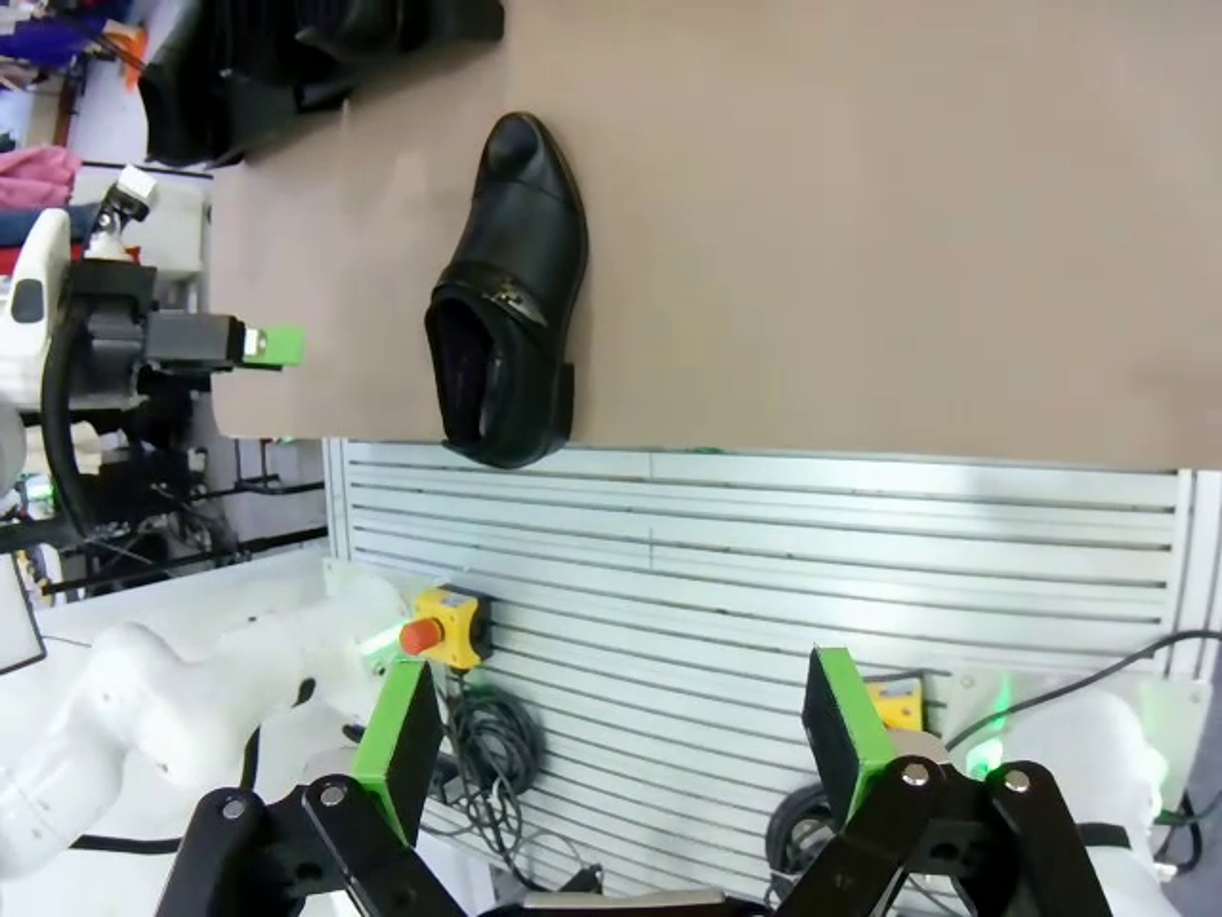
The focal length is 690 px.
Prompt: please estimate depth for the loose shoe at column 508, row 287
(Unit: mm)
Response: 457 mm

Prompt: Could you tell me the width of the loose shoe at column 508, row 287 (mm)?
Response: 102 mm

